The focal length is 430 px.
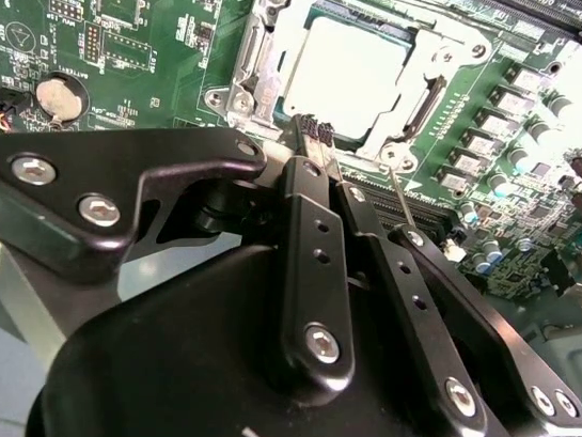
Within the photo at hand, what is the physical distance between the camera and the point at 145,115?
0.644 feet

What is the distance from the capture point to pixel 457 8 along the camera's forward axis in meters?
0.162

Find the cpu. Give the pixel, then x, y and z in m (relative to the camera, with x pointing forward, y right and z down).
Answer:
(346, 72), at (0.172, 0.022, -0.059)

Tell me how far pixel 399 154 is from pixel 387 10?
63 millimetres

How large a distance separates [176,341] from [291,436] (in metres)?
0.022

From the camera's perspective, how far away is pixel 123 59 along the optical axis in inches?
7.08

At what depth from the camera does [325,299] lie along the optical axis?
0.256 ft

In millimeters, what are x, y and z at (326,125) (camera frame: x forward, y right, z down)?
(169, 14, -37)

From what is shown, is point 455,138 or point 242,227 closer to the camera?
point 242,227

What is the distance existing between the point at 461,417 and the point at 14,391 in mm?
139

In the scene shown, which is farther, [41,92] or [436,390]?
[41,92]

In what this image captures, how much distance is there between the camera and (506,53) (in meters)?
0.173

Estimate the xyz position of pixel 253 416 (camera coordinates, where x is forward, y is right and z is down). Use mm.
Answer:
(60, -5, 28)

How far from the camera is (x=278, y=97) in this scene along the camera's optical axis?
182mm

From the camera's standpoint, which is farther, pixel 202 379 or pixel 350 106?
pixel 350 106

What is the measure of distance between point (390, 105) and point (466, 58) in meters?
0.034

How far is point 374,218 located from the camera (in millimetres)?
128

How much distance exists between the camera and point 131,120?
0.198 m
